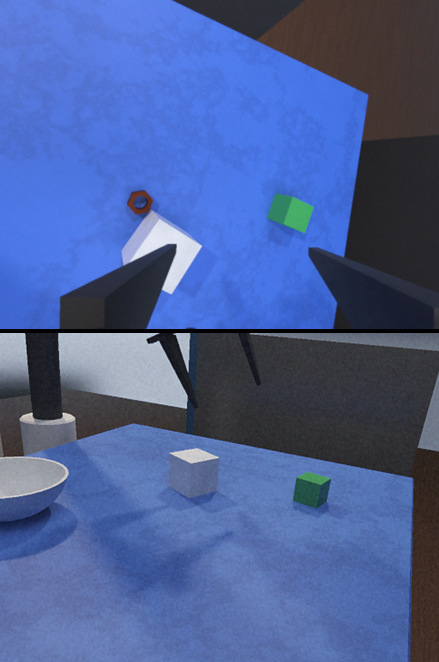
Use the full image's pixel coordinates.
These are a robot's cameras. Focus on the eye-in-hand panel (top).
Which is further off, point (250, 45) or the block @ (157, 237)? Answer in a sentence. When point (250, 45) and the block @ (157, 237) are compared by camera distance, the farther is point (250, 45).
Next: point (375, 18) or the nut @ (143, 209), which is closer to the camera? Answer in a sentence. In the comparison between point (375, 18) and the nut @ (143, 209), the closer to the camera is the nut @ (143, 209).
Based on this photo, what's the distance between point (364, 259) and the block @ (157, 237)? Give it in cm. A rough figure will do. Answer in a sentence. The distance separating point (364, 259) and the block @ (157, 237) is roughly 56 centimeters.
Identify whichever of point (402, 146) and point (1, 10) lies farther from the camera. Answer in a sentence. Of point (402, 146) and point (1, 10), the one farther from the camera is point (402, 146).
Using depth, how far is the nut @ (143, 209) from point (402, 146)? Give it in cm. A rough figure will do. Answer in a sentence. As the crow flies, the nut @ (143, 209) to point (402, 146) is 57 centimeters.
